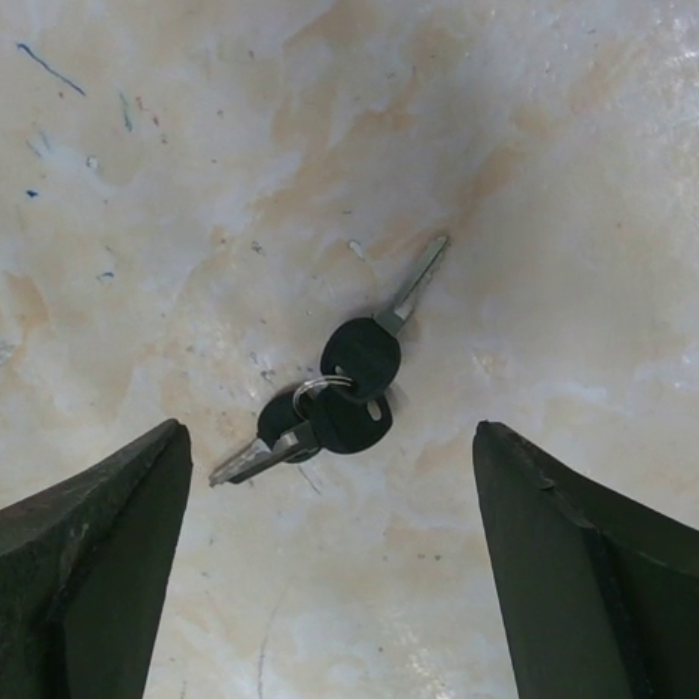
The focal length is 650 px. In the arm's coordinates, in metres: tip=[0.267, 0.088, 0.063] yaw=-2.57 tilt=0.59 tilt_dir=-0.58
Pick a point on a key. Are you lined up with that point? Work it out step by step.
Key: pixel (362, 348)
Going straight down, the gripper lands at: (375, 372)
Gap right in the image ≈ -0.004 m
Gap up in the image ≈ 0.006 m
Image right, in the arm's axes = (cos(yaw), sin(yaw)) = (cos(-2.57), sin(-2.57)) = (-0.841, -0.541)
Image up, in the arm's axes = (-sin(yaw), cos(yaw)) = (0.541, -0.841)
Move = gap right × image right + gap up × image up = -0.004 × (-0.841, -0.541) + 0.006 × (0.541, -0.841) = (0.007, -0.003) m
Goal = tip + move = (0.267, 0.088) + (0.007, -0.003) = (0.274, 0.085) m
Distance to move = √(0.007² + (-0.003)²) = 0.008 m
Lined up (within 0.02 m)? 0.008 < 0.02, so yes
